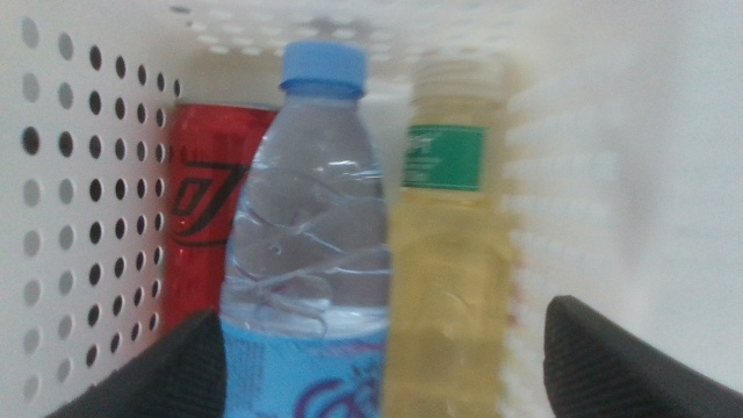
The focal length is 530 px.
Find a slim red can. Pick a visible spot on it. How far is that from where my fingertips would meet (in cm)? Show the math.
Where the fingertips would meet: pixel (388, 346), depth ≈ 11.9 cm
Slim red can: pixel (200, 209), depth ≈ 24.6 cm
Forward = object depth − fingertip depth = 24.6 − 11.9 = 12.7 cm
Right of the fingertips ≈ -8.4 cm
Down from the fingertips ≈ -3.1 cm
Total distance = √(forward² + right² + down²) = √(12.7² + (-8.4)² + (-3.1)²) = 15.5 cm
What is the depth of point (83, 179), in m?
0.183
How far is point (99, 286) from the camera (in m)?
0.200
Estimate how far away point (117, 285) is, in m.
0.212
